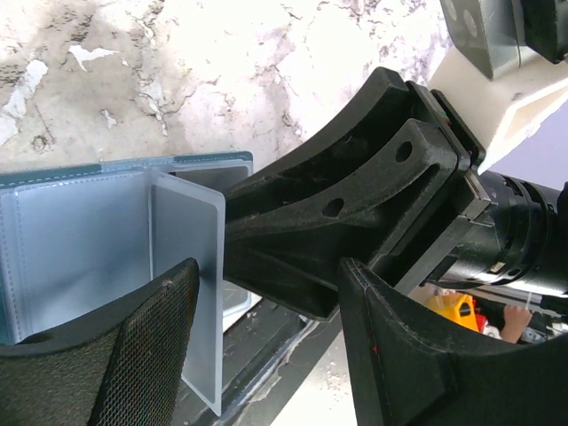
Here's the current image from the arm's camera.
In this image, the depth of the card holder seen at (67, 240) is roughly 15 centimetres.
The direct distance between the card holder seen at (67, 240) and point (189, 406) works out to 15 centimetres.
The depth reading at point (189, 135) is 20 centimetres.
